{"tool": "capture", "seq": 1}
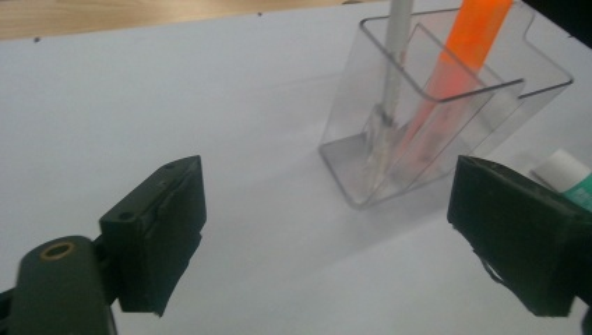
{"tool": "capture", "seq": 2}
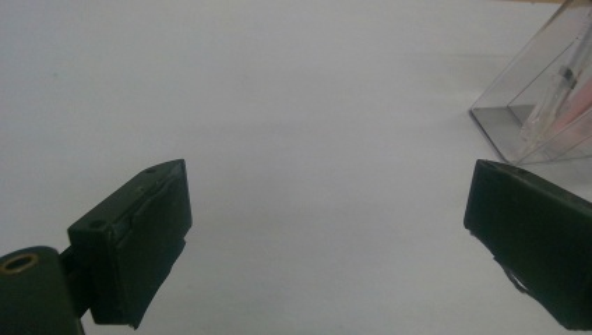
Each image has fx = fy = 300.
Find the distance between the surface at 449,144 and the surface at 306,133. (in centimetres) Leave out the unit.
10.8
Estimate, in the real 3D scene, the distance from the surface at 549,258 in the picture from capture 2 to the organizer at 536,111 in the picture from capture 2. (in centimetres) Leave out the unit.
18.5
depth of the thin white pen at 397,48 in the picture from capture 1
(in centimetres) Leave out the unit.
15.8
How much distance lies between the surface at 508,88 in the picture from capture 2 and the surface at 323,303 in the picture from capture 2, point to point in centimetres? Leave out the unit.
20.8
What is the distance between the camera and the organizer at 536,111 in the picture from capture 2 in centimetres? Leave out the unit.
20.8
